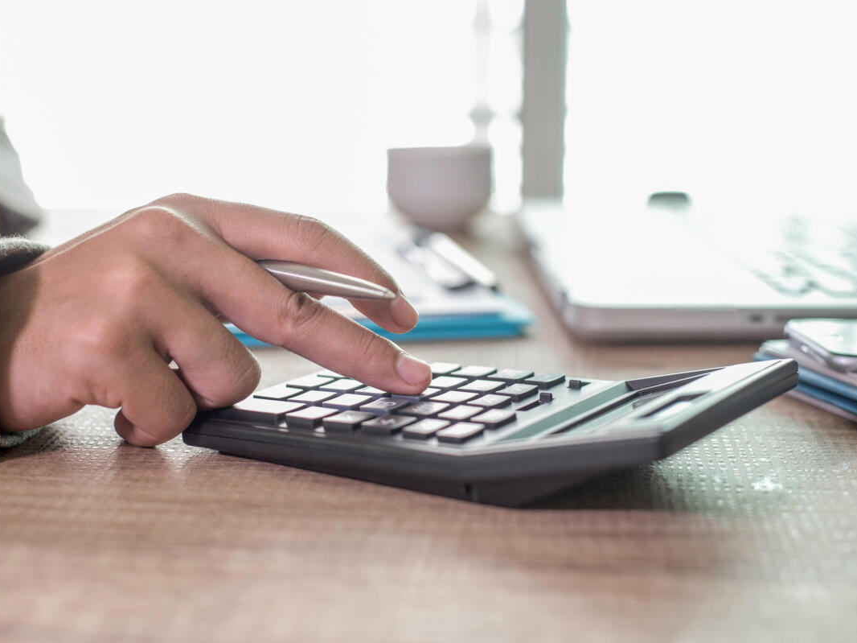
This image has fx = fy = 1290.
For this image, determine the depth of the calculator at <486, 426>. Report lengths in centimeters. 37.8 centimeters.
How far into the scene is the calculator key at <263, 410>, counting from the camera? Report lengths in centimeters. 41.0 centimeters.
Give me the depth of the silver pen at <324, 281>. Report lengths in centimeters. 42.1 centimeters.
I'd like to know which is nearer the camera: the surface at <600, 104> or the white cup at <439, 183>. The white cup at <439, 183>.
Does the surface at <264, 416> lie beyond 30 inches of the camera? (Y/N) N.
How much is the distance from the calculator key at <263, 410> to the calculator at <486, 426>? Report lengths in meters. 0.076 meters.
